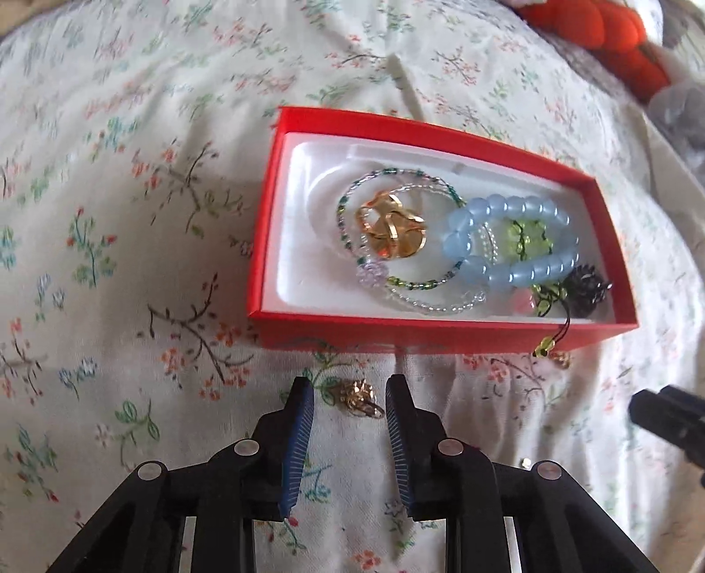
Q: From the camera, how far is the black hair clip seen at 588,287? A rough figure will do.
A: About 5 inches.
Q: From the camera, how far is the gold ornament seen at 390,232? A rough figure will do.
A: About 5 inches.
Q: From the camera, how far is the point at 287,266? A rough figure will do.
A: About 5 inches.
